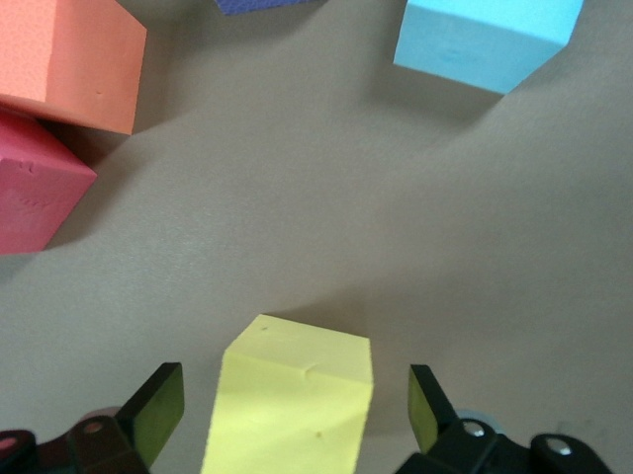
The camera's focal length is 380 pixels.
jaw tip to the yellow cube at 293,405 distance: 0.011 m
